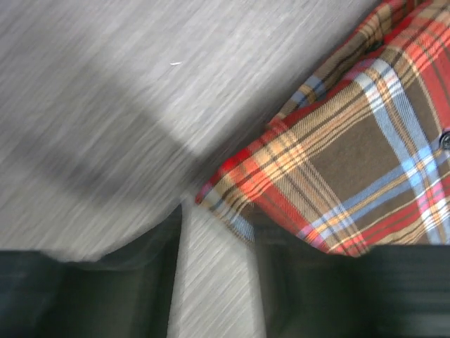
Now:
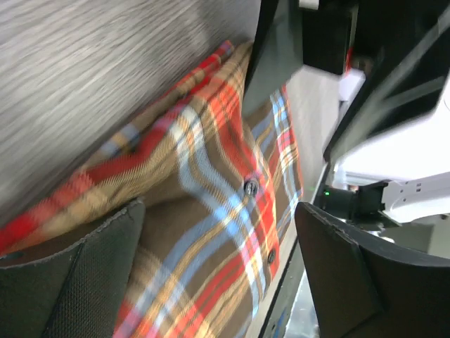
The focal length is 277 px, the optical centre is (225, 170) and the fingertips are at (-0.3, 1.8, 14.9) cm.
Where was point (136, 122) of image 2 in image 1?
[318, 73]
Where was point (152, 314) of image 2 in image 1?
[319, 229]
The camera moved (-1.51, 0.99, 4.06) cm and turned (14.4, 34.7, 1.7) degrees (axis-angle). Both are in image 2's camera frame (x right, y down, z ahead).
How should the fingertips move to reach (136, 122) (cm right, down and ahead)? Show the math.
In image 1: (318, 73)
Lens distortion: small
With the camera's turn undone = (318, 73) rotated by (-14.4, -34.7, -1.7) degrees = (142, 149)
Parallax in y = 149 - 122 = 27 px
Pixels from centre = 149 - 170 = -21 px
Depth = (focal length · move down - pixels from centre · move ahead) / parallax = (277 · 0.99 - (-21) · 4.06) / 27 = (274.23 - (-85.26)) / 27 = 359.49 / 27 = 13.3 cm
Right of the camera = (x - centre x) · depth / focal length = (136 - 225) · 13.3 / 277 = -4.3 cm
Down from the camera = (y - centre y) · depth / focal length = (122 - 170) · 13.3 / 277 = -2.3 cm
From the fingertips = (right, down, depth) - fingertips = (-4.3, -2.3, 13.3) - (-0.3, 1.8, 14.9) = (-4.0, -4.1, -1.6) cm
Between the fingers? no
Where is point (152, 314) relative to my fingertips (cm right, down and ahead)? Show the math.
In image 1: (319, 229)
Lens distortion: too large to triangulate
Depth by eye ≈ 13.9 cm
Right of the camera = (x - centre x) · depth / focal length = (152 - 225) · 13.9 / 277 = -3.7 cm
Down from the camera = (y - centre y) · depth / focal length = (314 - 170) · 13.9 / 277 = 7.2 cm
From the fingertips = (right, down, depth) - fingertips = (-3.7, 7.2, 13.9) - (-0.3, 1.8, 14.9) = (-3.4, 5.4, -1.0) cm
Between the fingers? no
